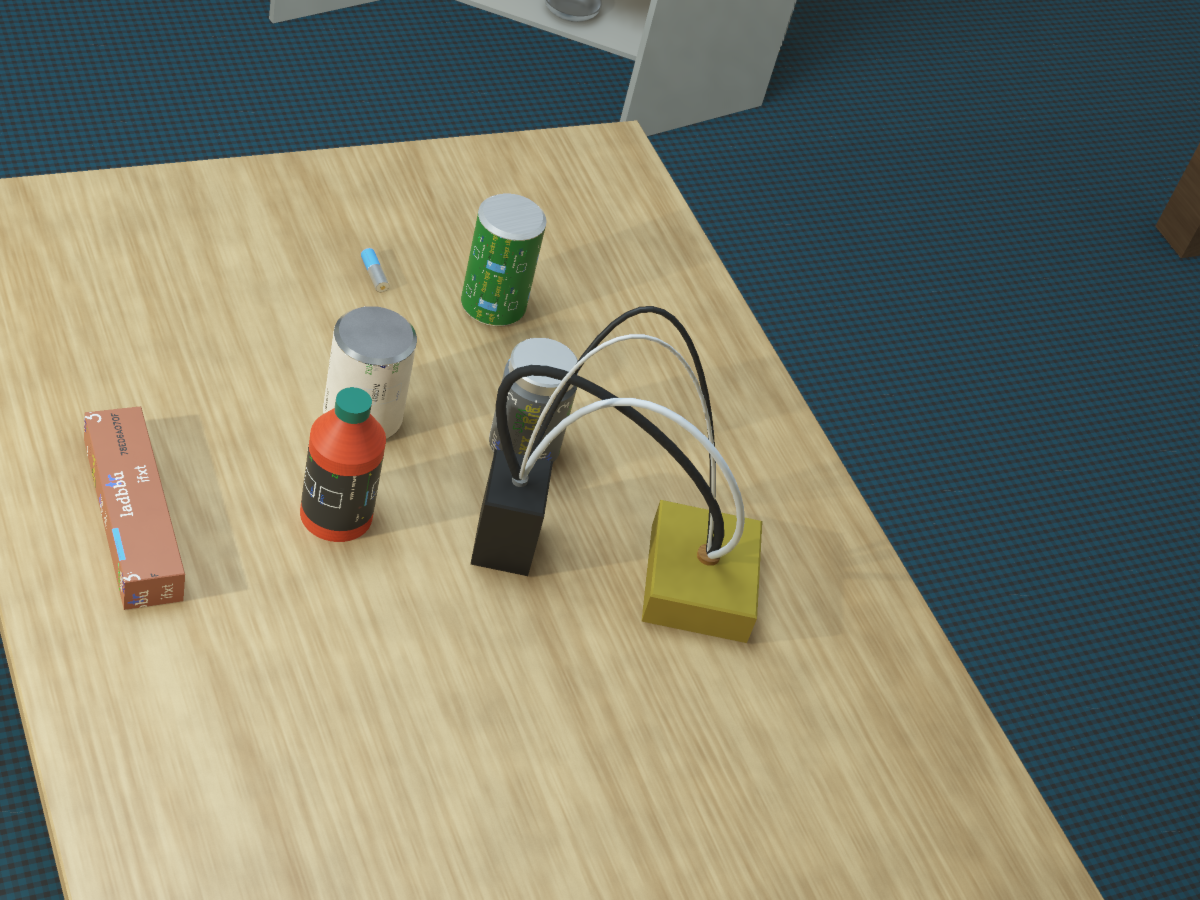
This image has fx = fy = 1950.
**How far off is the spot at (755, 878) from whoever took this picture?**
1.55 metres

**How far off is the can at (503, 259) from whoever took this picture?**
1.86 metres

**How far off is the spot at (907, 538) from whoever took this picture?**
2.77 metres

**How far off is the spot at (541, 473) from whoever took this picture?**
1.69 metres

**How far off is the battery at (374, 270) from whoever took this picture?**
1.93 metres

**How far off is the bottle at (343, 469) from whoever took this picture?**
1.63 metres

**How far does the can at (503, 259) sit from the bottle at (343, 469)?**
0.32 metres

